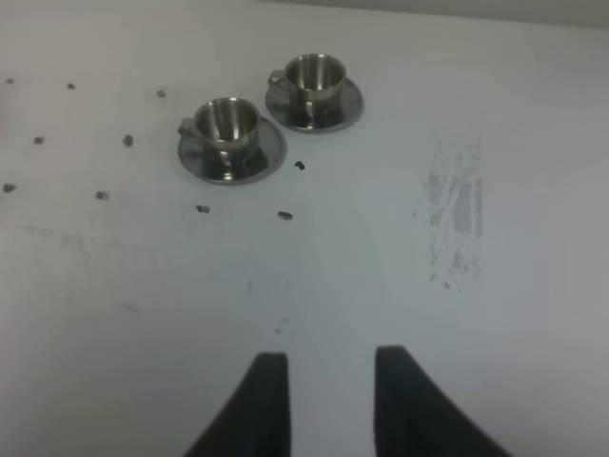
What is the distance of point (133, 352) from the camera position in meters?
0.40

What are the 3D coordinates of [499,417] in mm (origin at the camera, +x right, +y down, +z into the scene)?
(121, 119, 369)

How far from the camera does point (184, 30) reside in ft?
2.20

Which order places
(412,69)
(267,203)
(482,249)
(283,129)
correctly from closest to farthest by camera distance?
(482,249)
(267,203)
(283,129)
(412,69)

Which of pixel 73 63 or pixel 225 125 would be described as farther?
pixel 73 63

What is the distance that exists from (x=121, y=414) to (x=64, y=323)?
0.35 m

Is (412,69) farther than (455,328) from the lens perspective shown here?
Yes

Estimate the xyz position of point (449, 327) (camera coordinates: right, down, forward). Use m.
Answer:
(0.101, 0.070, 0.412)

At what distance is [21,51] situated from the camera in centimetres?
64.1

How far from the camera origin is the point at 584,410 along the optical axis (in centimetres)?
9.1

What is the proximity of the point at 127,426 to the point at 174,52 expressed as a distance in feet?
1.95

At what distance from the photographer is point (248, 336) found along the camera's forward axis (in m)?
0.41

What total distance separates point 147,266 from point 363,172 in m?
0.20

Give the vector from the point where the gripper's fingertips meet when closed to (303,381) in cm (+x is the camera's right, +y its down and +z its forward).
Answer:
(-0.5, 7.1, 26.6)

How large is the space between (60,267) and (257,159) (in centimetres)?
18.2

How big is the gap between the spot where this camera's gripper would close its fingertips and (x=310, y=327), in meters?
0.29

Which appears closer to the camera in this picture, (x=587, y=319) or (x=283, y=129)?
(x=587, y=319)

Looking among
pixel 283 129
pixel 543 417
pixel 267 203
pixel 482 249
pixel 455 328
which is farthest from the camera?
pixel 283 129

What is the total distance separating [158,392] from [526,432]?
0.31 meters

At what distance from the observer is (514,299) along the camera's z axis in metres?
0.43

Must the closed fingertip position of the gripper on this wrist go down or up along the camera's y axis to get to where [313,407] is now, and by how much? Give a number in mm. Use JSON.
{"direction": "down", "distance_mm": 85}

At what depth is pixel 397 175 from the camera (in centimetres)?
51.3

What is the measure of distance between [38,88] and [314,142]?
11.54 inches

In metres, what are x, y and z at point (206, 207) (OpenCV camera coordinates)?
(-0.085, -0.019, 0.489)

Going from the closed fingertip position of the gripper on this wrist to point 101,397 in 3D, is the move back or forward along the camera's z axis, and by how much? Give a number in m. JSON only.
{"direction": "back", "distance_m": 0.023}

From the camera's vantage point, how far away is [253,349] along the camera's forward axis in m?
0.40

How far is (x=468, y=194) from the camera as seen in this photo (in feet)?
1.63
